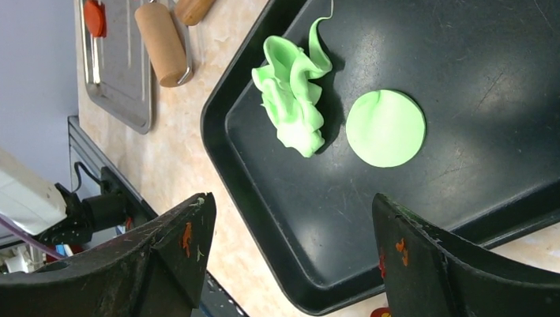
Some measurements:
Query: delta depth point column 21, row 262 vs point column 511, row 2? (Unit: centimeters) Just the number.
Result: 113.6
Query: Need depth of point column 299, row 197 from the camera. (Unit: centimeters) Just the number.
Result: 33.1
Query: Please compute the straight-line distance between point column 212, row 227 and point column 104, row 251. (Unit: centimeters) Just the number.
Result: 6.7
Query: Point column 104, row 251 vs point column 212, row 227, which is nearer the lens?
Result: point column 104, row 251
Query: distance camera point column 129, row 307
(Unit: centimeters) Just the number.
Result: 7.8
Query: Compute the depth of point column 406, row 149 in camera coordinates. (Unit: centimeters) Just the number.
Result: 24.1
